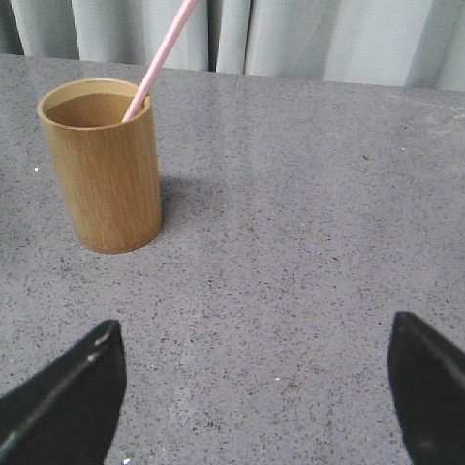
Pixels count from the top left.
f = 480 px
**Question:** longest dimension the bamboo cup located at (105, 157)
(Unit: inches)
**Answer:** 5.7 inches

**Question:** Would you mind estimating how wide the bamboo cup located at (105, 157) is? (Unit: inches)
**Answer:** 3.0 inches

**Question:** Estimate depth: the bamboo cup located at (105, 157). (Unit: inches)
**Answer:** 13.8 inches

